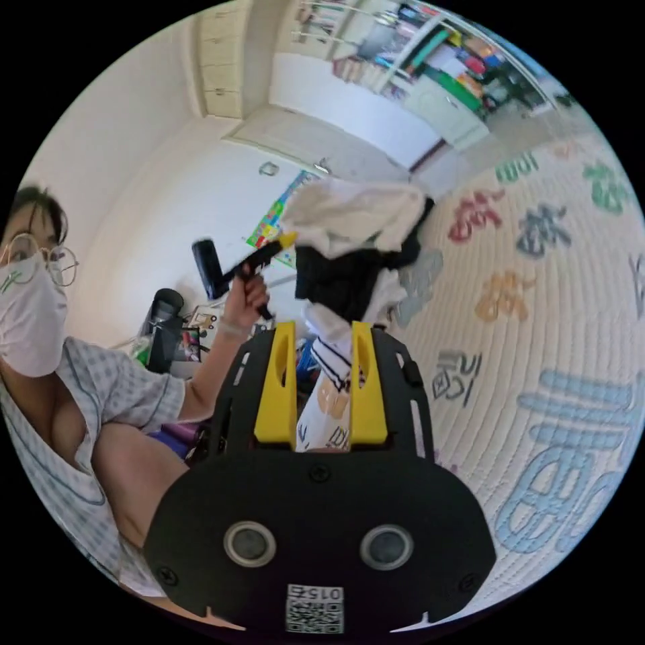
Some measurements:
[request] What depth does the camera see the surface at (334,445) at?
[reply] About 22.9 cm.
